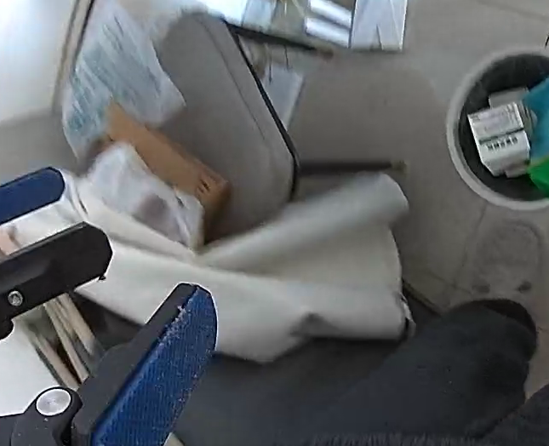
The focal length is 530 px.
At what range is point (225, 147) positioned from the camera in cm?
85.3

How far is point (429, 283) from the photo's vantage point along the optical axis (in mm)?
1117

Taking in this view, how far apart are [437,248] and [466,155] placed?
0.35m

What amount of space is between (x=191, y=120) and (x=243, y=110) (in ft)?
0.34

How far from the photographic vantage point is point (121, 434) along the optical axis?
8.5 cm

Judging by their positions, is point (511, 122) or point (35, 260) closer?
point (35, 260)

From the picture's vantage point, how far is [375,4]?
43.12 inches

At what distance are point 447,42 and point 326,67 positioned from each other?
12.49 inches

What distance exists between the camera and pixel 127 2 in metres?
0.97

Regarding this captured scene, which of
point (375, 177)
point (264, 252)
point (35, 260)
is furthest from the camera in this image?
point (375, 177)

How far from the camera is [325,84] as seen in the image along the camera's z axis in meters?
1.24

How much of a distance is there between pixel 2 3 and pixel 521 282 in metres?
1.12

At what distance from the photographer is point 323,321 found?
32.36 inches

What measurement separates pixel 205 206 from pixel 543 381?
0.76 m

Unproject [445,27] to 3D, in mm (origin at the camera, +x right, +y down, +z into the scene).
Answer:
(353, -414, 1026)

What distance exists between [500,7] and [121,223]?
828mm

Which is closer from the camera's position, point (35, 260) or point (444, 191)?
point (35, 260)

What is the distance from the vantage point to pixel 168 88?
83.8cm

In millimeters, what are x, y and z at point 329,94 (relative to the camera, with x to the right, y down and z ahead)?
(128, -304, 1237)

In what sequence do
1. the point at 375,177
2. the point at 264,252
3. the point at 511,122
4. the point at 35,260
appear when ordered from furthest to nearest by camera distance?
1. the point at 375,177
2. the point at 264,252
3. the point at 511,122
4. the point at 35,260

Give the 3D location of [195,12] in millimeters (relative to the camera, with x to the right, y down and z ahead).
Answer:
(-158, -365, 898)

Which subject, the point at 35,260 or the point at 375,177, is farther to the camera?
the point at 375,177

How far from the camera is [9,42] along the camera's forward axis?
0.88 metres
